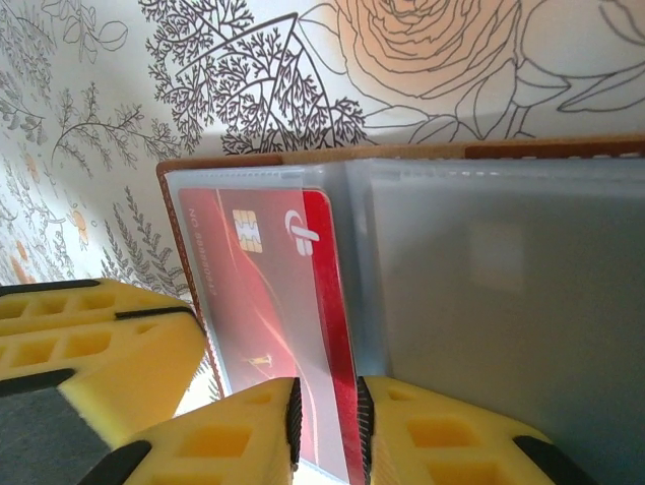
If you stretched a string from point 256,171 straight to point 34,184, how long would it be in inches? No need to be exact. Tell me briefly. I'd say 9 inches.
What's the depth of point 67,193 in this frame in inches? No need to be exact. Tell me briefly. Estimated at 8 inches.
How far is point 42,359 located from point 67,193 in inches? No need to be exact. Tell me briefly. I'd say 5 inches.
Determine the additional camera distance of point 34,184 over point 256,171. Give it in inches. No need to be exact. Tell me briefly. 6 inches.
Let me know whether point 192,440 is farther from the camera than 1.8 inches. Yes.
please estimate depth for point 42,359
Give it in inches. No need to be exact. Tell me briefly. 4 inches from the camera.
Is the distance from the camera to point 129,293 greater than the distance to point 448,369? Yes.
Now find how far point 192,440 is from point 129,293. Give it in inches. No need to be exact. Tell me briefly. About 3 inches, straight-line.
